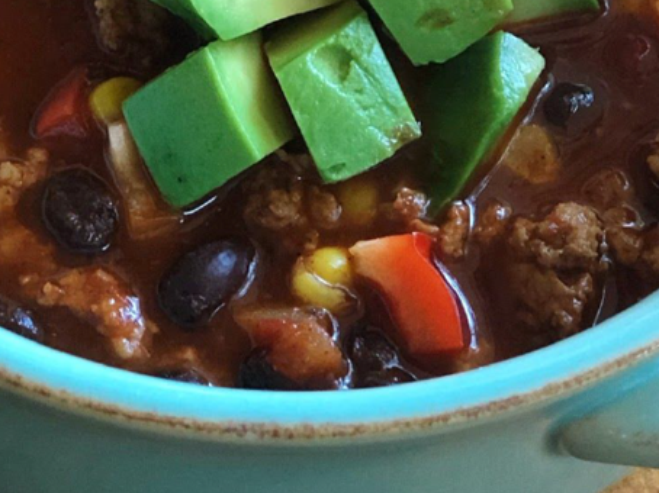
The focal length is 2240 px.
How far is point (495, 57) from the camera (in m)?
0.263
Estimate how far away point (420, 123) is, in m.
0.268
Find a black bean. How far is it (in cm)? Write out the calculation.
Pixel: (203, 282)
Edge pixels: (164, 313), (248, 245)
Size in pixels = √((248 - 164)² + (313 - 245)²) = 108 px
Actual size ≈ 1.2 cm
Depth = focal length · actual size / size in pixels = 2240 · 1.2 / 108 = 24.9 cm
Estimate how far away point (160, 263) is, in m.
0.261
